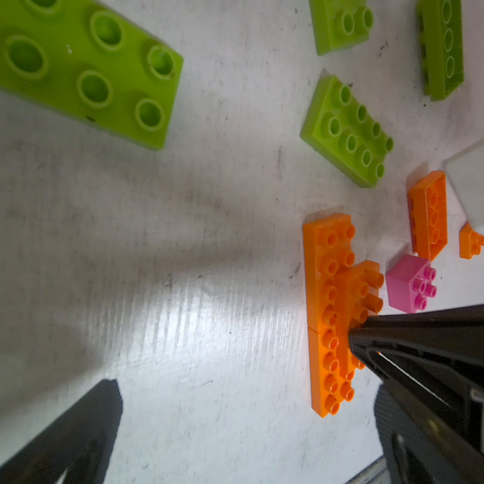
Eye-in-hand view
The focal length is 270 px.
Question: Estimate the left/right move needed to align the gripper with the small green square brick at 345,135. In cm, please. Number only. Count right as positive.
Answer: 5.1

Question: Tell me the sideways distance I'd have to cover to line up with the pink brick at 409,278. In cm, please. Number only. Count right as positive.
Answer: 12.1

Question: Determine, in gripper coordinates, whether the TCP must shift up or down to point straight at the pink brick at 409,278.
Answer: down

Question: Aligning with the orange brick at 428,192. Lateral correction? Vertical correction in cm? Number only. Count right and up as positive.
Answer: (13.9, 2.6)

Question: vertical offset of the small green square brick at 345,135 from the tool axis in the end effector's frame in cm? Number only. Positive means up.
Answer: 7.1

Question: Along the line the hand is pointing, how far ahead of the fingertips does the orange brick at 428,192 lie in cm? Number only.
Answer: 13.8

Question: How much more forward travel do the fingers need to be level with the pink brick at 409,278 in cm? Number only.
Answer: 10.5

